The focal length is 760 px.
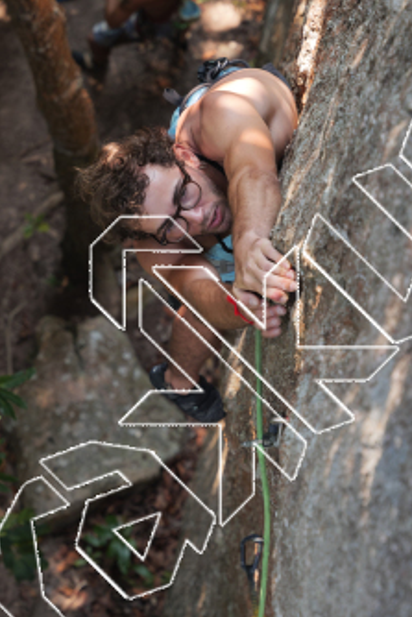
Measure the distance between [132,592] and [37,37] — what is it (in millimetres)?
3679

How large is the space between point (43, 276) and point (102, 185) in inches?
162

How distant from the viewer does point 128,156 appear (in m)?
2.53

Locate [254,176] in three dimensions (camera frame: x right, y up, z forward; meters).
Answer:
(0.15, 0.41, 2.40)

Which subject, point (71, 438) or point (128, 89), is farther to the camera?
point (128, 89)

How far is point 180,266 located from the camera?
2.75 metres

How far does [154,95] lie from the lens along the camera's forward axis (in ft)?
23.4

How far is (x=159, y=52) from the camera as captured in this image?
7.37m

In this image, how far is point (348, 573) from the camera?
1.82m

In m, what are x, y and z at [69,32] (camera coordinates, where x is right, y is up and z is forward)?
(-1.27, 2.59, 7.48)

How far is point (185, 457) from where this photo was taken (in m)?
5.74

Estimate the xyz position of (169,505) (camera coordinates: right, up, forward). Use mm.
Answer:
(-279, -1488, 5646)

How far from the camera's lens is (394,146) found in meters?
1.80

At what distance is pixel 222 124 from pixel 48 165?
15.5ft

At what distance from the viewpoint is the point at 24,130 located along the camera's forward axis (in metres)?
7.14

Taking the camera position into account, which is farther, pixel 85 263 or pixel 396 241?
pixel 85 263

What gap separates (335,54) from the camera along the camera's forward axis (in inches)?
97.6

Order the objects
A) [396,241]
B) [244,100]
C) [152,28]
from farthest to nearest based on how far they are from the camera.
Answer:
[152,28] > [244,100] > [396,241]

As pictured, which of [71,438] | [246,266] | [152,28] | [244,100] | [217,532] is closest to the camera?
[246,266]

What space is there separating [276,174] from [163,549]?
3842 mm

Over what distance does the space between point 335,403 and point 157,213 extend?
976mm

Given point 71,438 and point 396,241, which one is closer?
point 396,241

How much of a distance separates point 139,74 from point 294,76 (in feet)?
15.0
